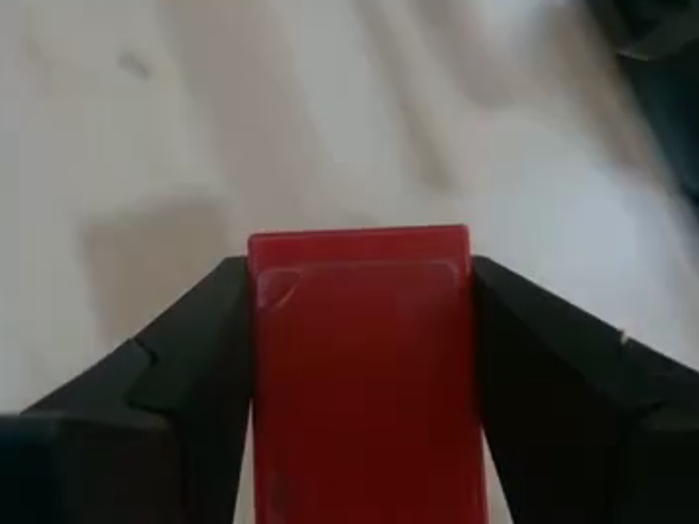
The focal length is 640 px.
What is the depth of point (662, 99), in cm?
27.1
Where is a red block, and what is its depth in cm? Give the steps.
Position in the image: (366, 389)
Endpoints: (257, 382), (472, 374)
Size in the image = sqrt((472 - 257)^2 + (382 - 374)^2) = 215 px
Real size ≈ 3.1 cm
Distance = focal length * real size / size in the image = 640 * 3.1 / 215 = 9.2 cm
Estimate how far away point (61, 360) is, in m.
0.185
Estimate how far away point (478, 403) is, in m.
0.096
